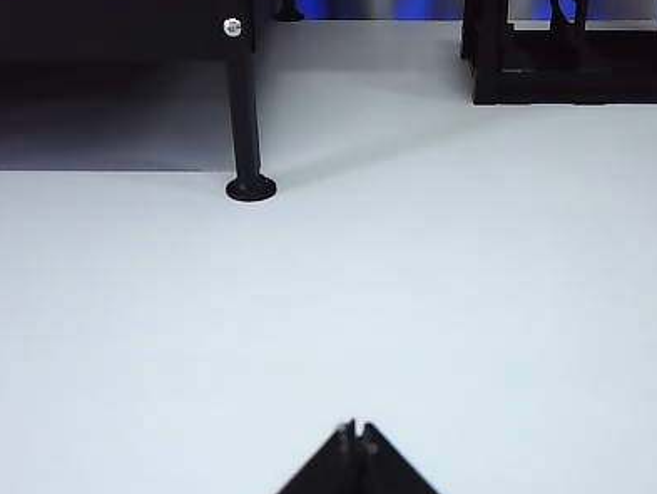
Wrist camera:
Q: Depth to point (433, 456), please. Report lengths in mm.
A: 269 millimeters
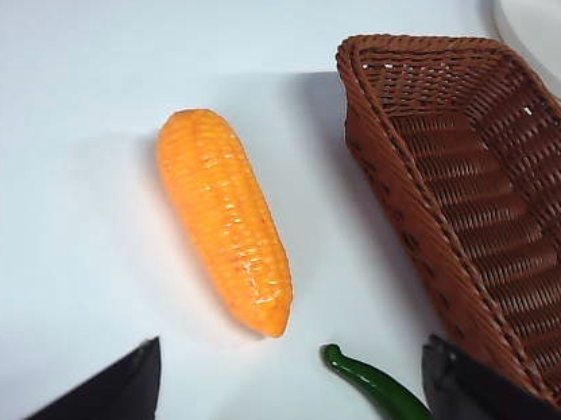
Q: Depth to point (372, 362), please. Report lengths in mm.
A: 357 millimeters
